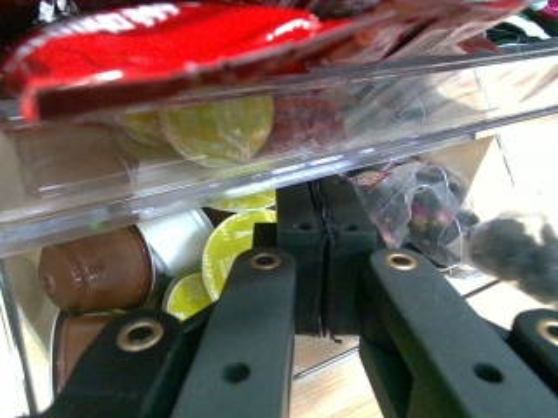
What's the distance to point (x=428, y=391) from the camera position? Measure in mm.
The camera is 52 mm from point (x=428, y=391).
What's the distance to point (x=335, y=324) from the camera position? Measure in mm.
The camera is 84 mm from point (x=335, y=324).
What's the distance to point (x=238, y=385) from the camera position? Measure in mm.
The camera is 49 mm from point (x=238, y=385).
What's the distance to point (x=32, y=354) from the camera position? Measure in mm.
The camera is 132 mm from point (x=32, y=354).
What's the distance to point (x=387, y=392) from the camera position? Measure in mm.
The camera is 69 mm from point (x=387, y=392).
What's the distance to point (x=103, y=265) from the camera position? Measure in mm.
The camera is 164 mm from point (x=103, y=265).
